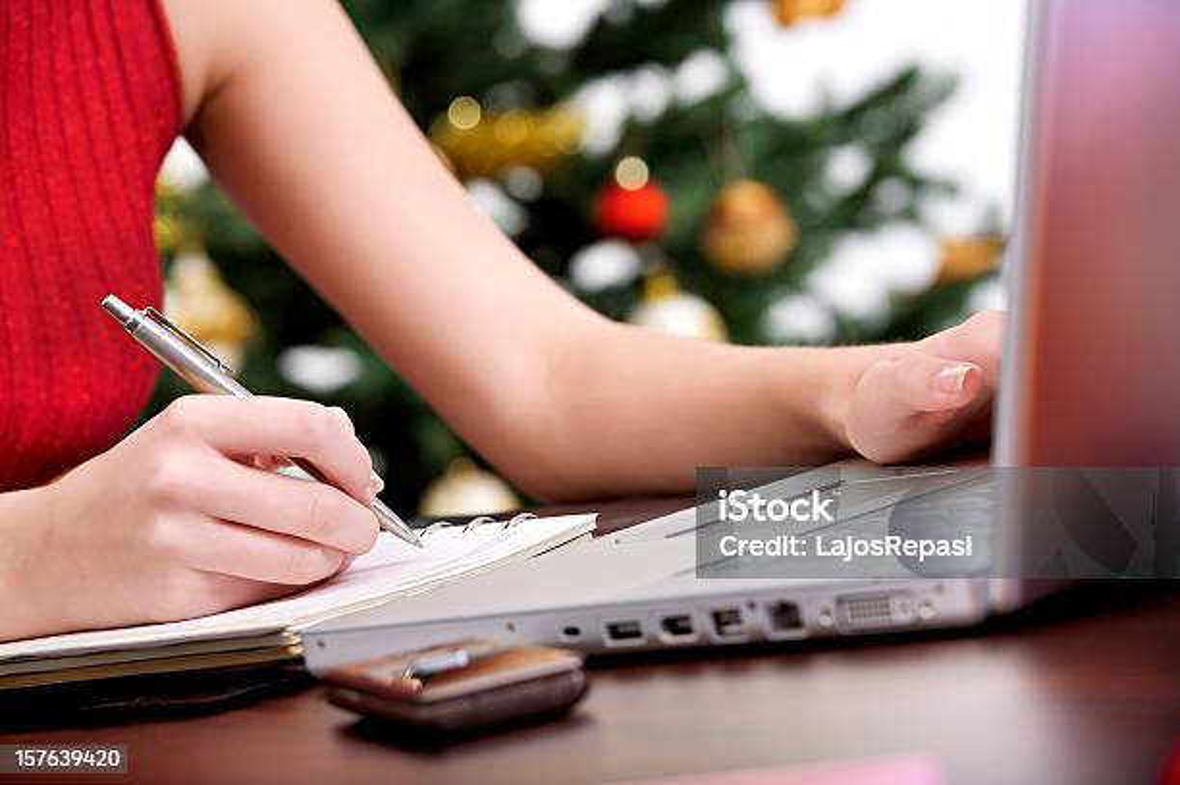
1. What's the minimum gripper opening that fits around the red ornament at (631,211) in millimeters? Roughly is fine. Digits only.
62
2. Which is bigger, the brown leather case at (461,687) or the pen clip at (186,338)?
brown leather case
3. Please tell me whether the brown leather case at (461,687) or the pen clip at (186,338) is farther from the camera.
pen clip
